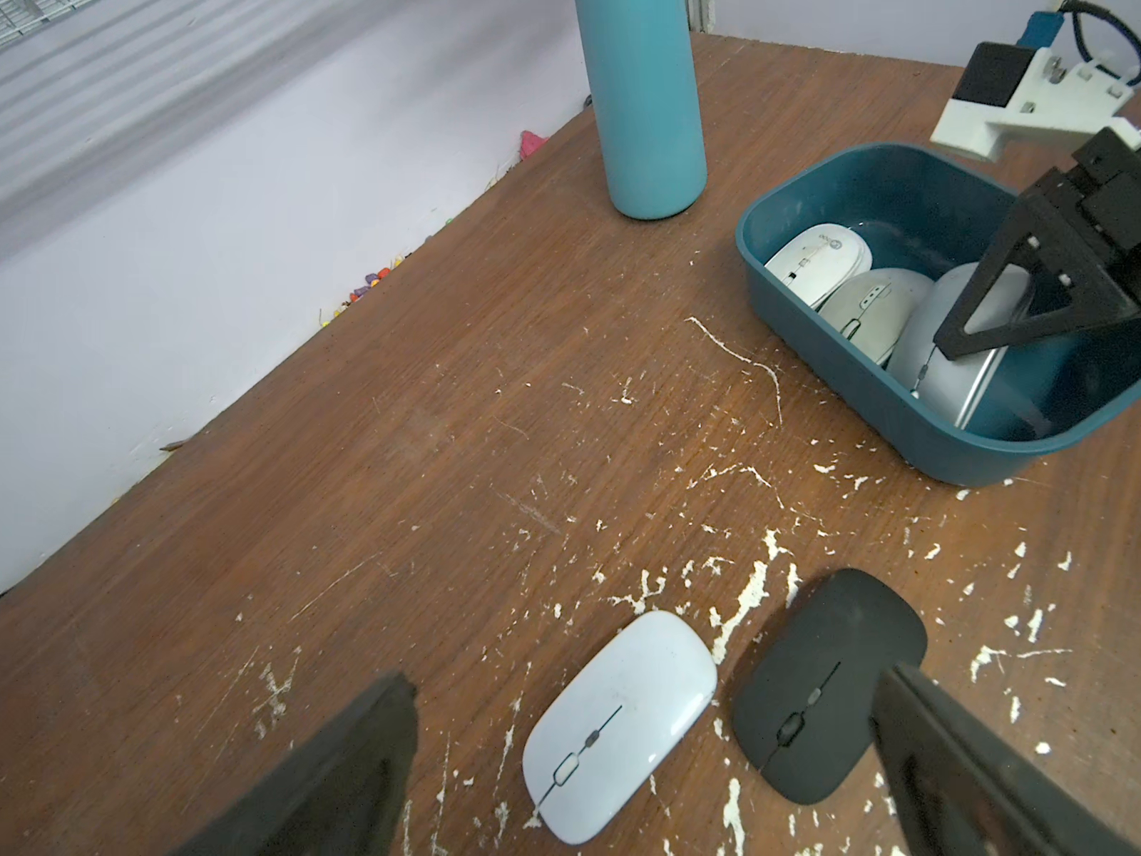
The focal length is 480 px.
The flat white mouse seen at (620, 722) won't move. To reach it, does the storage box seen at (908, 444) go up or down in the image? down
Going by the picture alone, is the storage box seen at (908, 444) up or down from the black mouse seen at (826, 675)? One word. up
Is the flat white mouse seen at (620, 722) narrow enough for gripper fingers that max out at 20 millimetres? No
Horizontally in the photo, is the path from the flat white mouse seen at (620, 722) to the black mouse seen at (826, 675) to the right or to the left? right
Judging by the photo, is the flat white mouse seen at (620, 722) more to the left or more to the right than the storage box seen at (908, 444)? left
